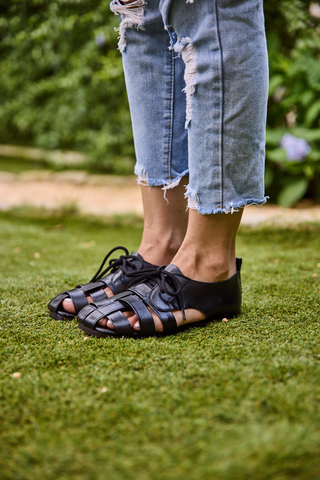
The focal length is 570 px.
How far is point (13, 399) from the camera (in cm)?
70.2
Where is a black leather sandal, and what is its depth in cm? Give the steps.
Location: (162, 303)
Opposite edges: (77, 319), (240, 288)
Span in pixels = sqrt((240 - 77)**2 + (319 - 288)**2) = 166 px
Actual span ~ 25.3 cm
Depth = focal length * actual span / span in pixels = 570 * 25.3 / 166 = 86.9 cm
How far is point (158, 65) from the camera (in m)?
0.96
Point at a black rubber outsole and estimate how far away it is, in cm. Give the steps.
Location: (160, 334)
Opposite edges: (77, 327), (239, 314)
Span in pixels = sqrt((239 - 77)**2 + (327 - 314)**2) = 163 px
Actual span ~ 24.2 cm
Depth = focal length * actual span / span in pixels = 570 * 24.2 / 163 = 84.6 cm
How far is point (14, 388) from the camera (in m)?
0.72
